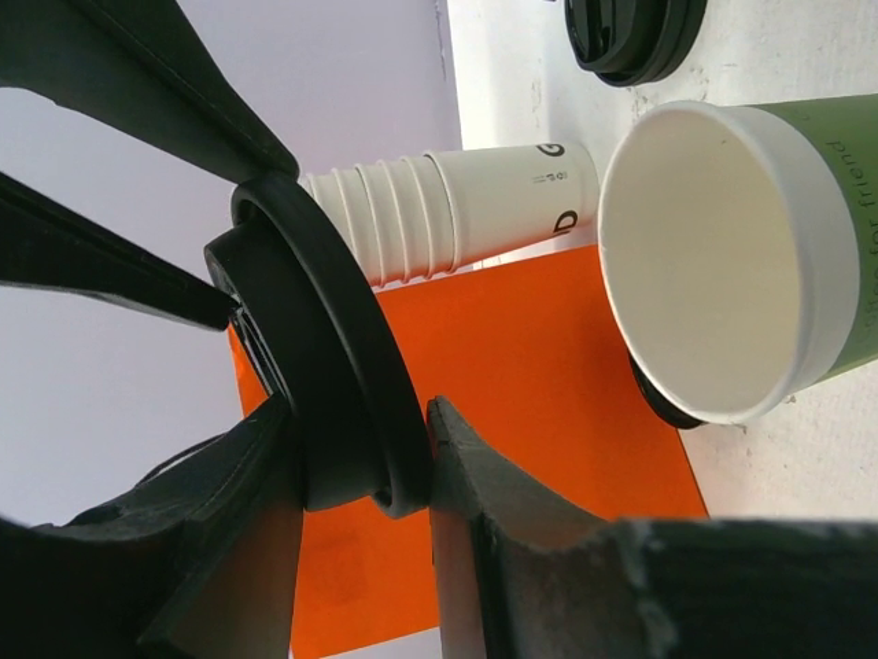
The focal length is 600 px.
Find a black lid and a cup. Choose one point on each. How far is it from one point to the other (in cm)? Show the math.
Black lid: at (633, 35), depth ≈ 28.8 cm
Cup: at (786, 223), depth ≈ 12.7 cm
Offset in the image plane ≈ 12.8 cm
Depth offset = 28.8 - 12.7 = 16.1 cm
Straight-line distance = √(offset in the image plane² + depth offset²) = √(12.8² + 16.1²) = 20.6 cm
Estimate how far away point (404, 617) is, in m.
0.349
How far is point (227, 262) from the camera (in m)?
0.122
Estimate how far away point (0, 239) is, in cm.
11.1
